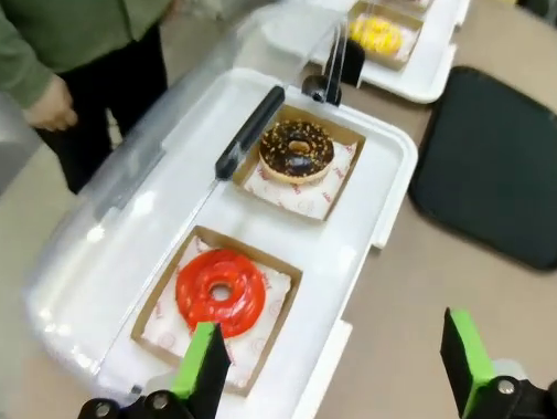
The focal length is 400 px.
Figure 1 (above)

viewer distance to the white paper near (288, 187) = 490mm
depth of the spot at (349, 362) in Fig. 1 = 397mm
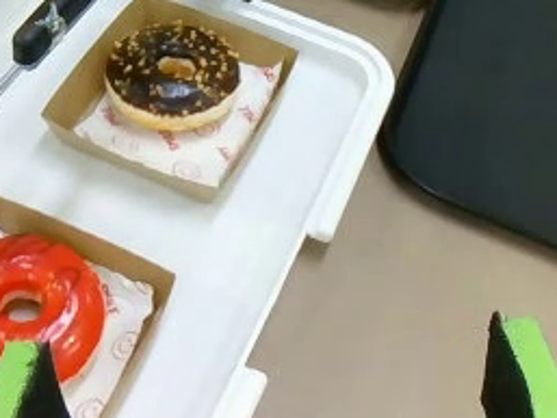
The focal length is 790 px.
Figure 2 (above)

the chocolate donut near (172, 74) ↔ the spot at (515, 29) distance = 318mm
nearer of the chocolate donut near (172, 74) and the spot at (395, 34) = the chocolate donut near (172, 74)
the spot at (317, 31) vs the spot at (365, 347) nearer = the spot at (365, 347)
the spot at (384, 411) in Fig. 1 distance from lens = 370mm
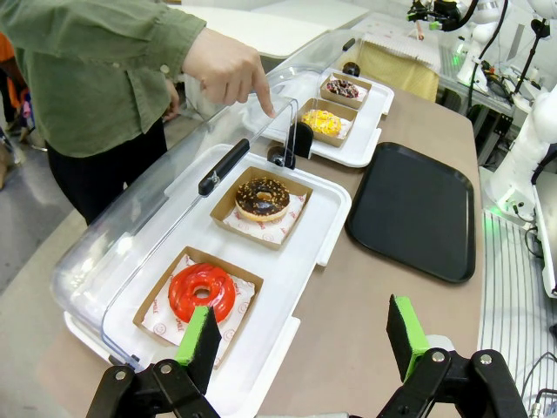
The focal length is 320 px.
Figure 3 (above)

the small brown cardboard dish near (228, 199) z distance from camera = 532mm
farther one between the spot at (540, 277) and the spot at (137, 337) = the spot at (540, 277)
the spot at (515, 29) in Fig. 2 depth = 659mm
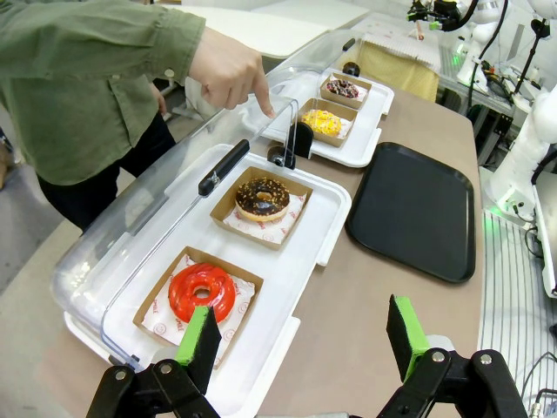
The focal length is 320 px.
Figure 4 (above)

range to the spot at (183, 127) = 2000mm
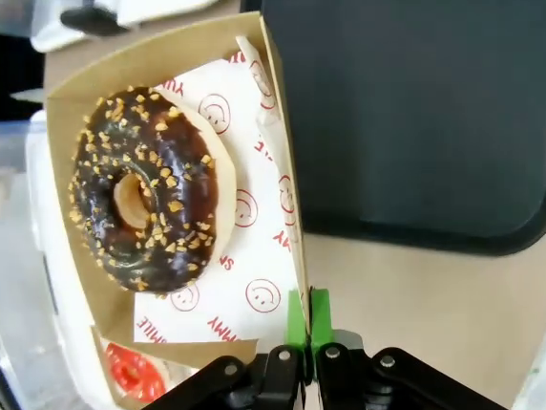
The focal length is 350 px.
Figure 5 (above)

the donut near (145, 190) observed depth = 131mm
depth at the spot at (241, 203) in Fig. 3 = 524mm
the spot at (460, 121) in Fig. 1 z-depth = 573mm
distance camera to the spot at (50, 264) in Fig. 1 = 268mm
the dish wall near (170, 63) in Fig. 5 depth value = 129mm
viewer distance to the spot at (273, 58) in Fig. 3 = 1098mm
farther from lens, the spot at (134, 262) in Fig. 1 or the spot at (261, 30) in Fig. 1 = the spot at (261, 30) in Fig. 1
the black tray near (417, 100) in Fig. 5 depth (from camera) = 232mm
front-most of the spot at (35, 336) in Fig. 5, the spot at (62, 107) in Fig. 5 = the spot at (62, 107) in Fig. 5
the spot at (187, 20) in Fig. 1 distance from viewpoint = 1827mm
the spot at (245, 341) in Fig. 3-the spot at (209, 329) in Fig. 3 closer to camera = the spot at (209, 329) in Fig. 3
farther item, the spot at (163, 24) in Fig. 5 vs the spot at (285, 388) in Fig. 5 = the spot at (163, 24) in Fig. 5
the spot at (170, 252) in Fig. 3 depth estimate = 481mm
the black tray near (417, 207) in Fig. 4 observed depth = 607mm
